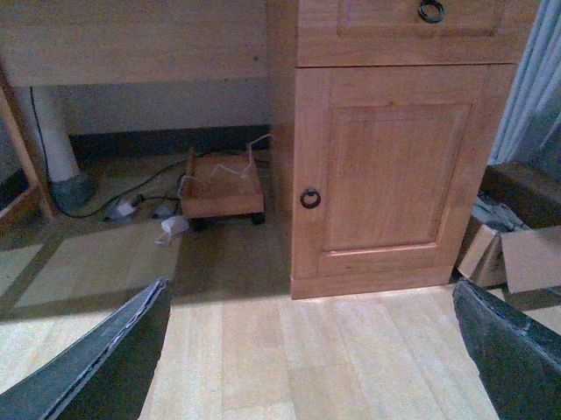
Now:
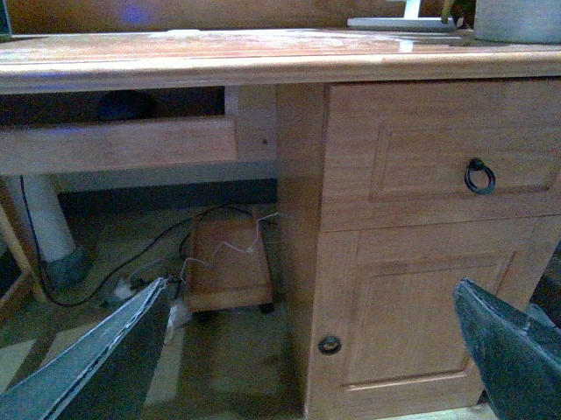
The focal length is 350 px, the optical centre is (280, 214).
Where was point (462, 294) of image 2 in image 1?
on the gripper
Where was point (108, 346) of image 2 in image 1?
on the gripper
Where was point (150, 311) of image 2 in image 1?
on the gripper
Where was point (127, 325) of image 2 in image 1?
on the gripper
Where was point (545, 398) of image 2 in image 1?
on the gripper
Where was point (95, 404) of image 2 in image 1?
on the gripper
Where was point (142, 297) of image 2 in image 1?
on the gripper
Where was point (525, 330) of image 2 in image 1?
on the gripper
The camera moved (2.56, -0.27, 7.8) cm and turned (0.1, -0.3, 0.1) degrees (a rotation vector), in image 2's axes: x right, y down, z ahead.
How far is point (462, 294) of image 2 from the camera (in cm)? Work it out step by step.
Match in image 1: it moves with the camera, so can't triangulate
Depth ≈ 9.8 cm
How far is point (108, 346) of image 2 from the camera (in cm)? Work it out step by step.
Match in image 1: it moves with the camera, so can't triangulate
Depth ≈ 7.1 cm
